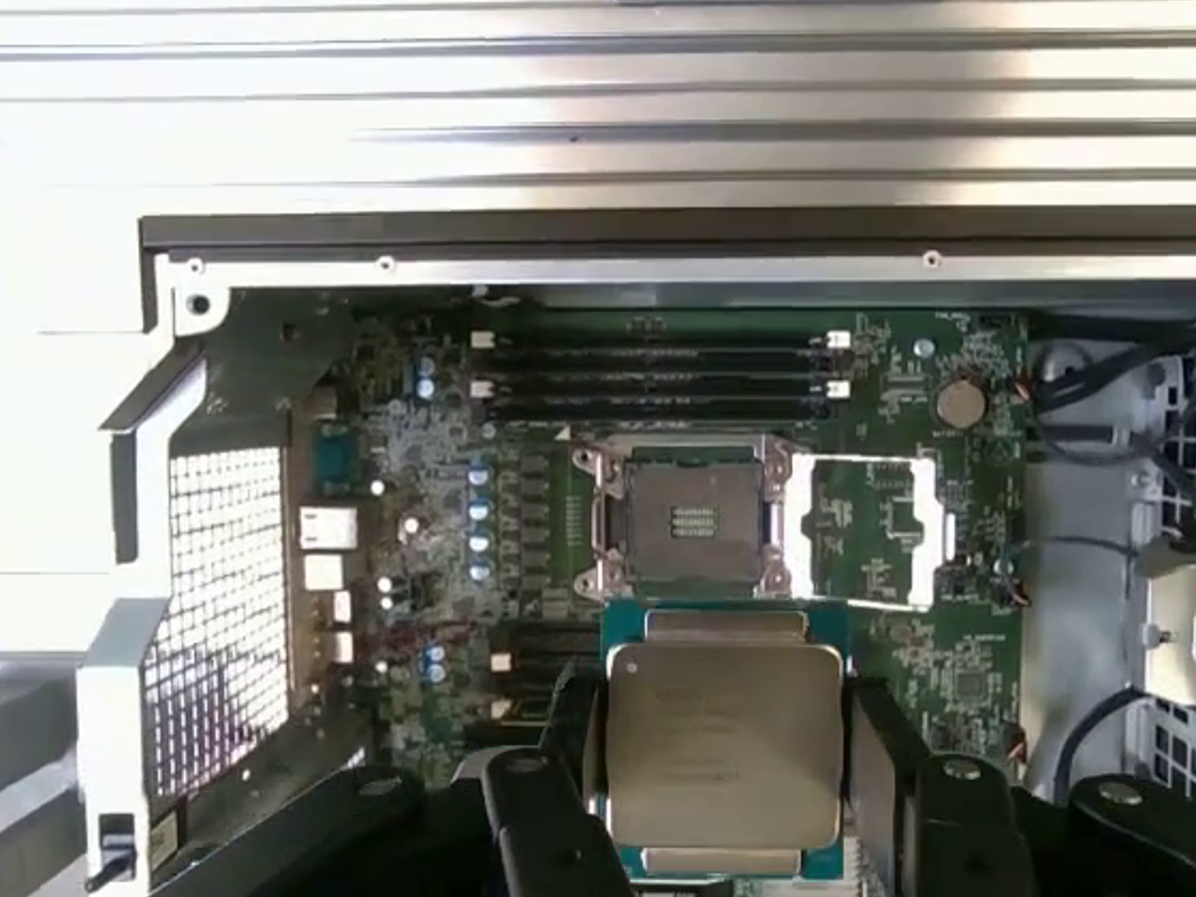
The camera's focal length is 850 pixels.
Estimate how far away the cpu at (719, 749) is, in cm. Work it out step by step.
True span ≈ 4.8 cm
Edge pixels: (718, 875), (721, 610)
Span in pixels = √((721 − 718)² + (875 − 610)²) = 265 px
Distance from the camera = focal length × true span ÷ span in pixels = 850 × 4.8 ÷ 265 = 15.4 cm
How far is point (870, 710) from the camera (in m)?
0.141
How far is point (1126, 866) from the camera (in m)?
0.105
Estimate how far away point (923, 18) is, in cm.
21.1
